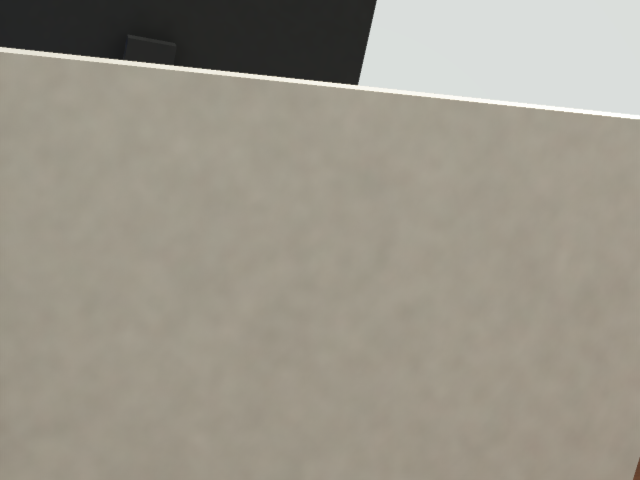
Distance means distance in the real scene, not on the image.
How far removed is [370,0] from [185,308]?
1.728 ft

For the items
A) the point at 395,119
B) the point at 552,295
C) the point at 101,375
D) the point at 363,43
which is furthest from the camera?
the point at 363,43

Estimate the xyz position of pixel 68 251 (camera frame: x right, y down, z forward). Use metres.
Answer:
(-0.210, 0.010, 1.101)

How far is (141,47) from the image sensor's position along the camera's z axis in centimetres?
148.3

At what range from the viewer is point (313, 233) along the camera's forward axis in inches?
48.74

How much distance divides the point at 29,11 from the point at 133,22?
116mm

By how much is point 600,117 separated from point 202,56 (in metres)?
0.46

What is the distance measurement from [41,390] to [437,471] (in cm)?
50.0

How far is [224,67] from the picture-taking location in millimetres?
1535

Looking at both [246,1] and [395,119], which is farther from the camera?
[246,1]

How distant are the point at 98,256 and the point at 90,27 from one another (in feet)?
1.50

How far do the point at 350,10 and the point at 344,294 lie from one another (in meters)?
0.41

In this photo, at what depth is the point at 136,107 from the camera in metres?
1.09

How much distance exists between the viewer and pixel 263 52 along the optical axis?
5.046ft

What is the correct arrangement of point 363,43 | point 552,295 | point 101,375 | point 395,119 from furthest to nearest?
point 363,43 → point 552,295 → point 395,119 → point 101,375

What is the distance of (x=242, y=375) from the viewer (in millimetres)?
1249

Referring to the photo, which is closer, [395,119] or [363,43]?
[395,119]

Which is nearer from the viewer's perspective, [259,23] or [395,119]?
[395,119]

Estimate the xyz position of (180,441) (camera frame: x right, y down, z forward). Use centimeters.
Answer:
(-13.1, 18.9, 123.5)

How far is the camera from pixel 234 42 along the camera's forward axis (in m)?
1.53

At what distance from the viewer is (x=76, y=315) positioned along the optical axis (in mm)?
1126

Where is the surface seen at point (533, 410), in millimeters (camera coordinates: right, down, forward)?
(243, 194, 1502)

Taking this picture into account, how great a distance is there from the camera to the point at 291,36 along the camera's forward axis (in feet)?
5.05
